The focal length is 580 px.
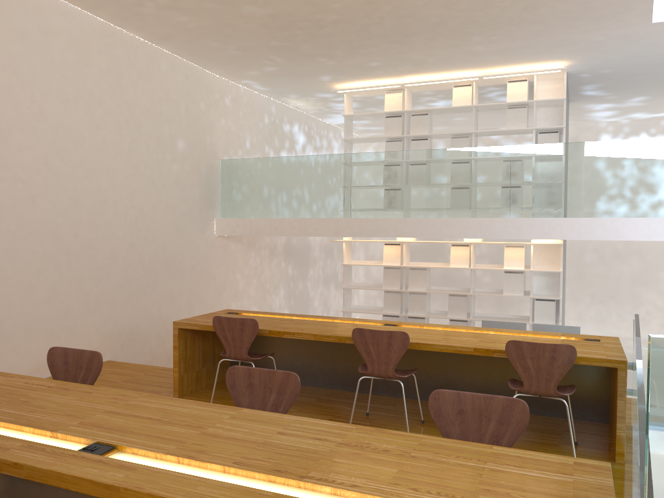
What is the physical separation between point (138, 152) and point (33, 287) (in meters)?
1.86

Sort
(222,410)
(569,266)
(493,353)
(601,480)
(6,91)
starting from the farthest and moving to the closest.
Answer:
(569,266) → (6,91) → (493,353) → (222,410) → (601,480)

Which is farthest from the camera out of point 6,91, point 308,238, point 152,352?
point 308,238

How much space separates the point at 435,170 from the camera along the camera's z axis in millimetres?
6408

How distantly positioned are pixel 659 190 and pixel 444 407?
14.4ft

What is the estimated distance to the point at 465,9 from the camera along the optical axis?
17.4 feet

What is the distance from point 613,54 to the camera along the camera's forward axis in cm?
642

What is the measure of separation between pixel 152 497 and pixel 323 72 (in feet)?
20.9

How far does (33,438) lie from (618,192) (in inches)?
216

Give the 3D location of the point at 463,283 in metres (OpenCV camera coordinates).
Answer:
(2.63, 0.70, 11.53)

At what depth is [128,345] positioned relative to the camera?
19.8 feet

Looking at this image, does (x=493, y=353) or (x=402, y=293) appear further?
(x=402, y=293)

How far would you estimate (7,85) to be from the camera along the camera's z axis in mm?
4708

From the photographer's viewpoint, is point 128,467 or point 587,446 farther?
point 587,446

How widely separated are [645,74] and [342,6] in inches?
170

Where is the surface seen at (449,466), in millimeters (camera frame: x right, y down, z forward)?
(366, 680, 1796)

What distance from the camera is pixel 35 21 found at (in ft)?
16.2

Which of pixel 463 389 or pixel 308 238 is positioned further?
pixel 308 238

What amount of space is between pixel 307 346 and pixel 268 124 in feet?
15.5

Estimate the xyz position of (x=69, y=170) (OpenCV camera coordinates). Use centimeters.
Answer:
(-242, -73, 529)

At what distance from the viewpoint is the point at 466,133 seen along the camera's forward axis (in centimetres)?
738

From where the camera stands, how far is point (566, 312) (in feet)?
35.4

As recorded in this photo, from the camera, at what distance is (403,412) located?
4213mm
